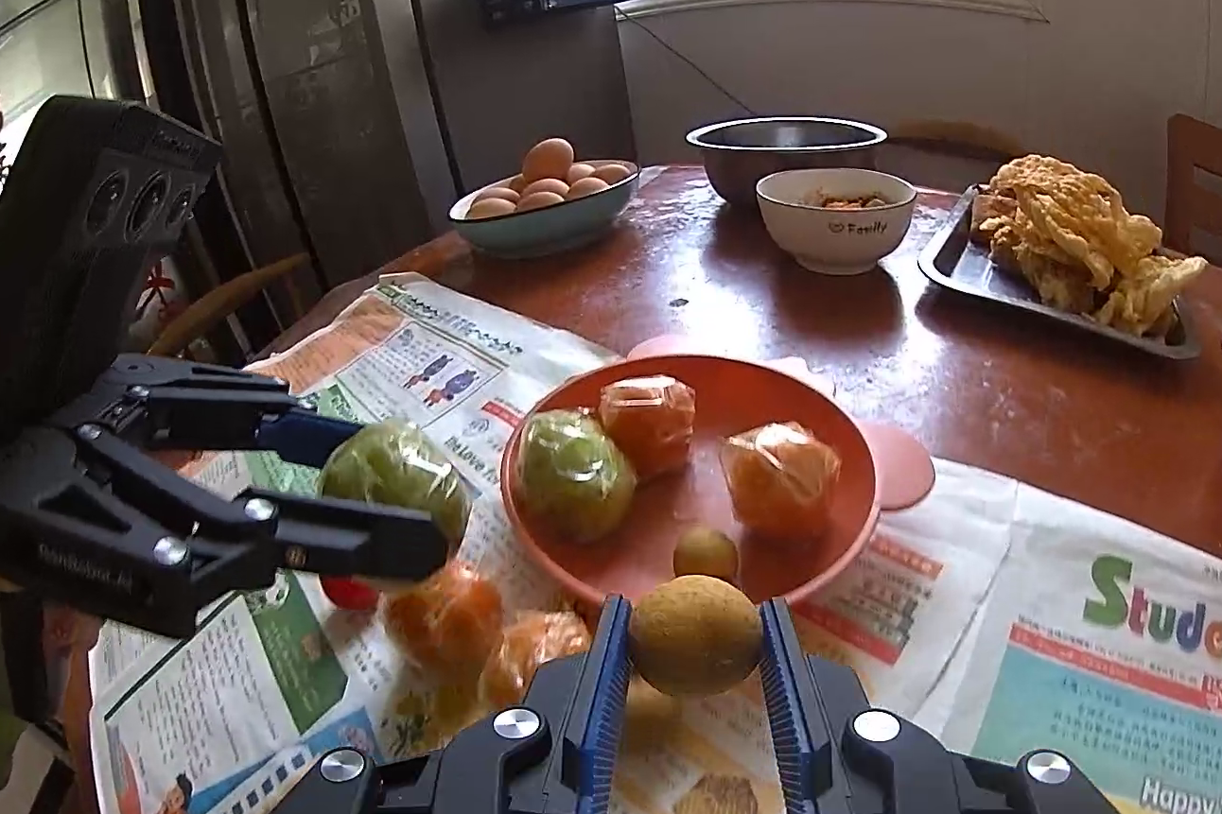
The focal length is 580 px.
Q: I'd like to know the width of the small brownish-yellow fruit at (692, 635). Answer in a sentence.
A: A grasp on the small brownish-yellow fruit at (692, 635) requires a jaw opening of about 0.026 metres.
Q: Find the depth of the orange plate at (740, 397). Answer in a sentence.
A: From the lens, the orange plate at (740, 397) is about 0.265 metres away.
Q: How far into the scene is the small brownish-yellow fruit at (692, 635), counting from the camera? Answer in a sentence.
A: The depth of the small brownish-yellow fruit at (692, 635) is 0.107 metres.
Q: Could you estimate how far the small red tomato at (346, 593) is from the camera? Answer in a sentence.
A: The camera's distance to the small red tomato at (346, 593) comes out to 0.202 metres.
